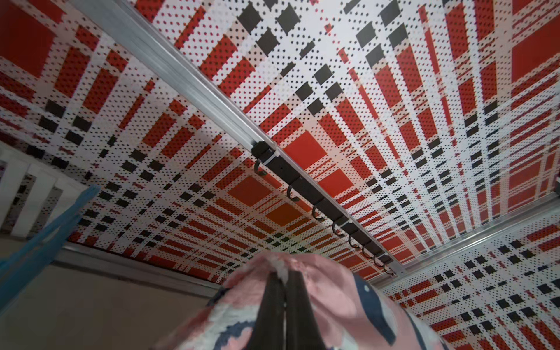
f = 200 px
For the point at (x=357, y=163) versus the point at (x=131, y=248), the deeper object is the point at (x=131, y=248).
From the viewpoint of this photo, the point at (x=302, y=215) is 49.8cm away.
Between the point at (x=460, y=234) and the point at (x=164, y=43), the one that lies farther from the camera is the point at (x=460, y=234).
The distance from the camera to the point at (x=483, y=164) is 43.9cm.
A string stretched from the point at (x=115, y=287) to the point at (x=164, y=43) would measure 48.2cm.
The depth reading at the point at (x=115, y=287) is 42.6cm.
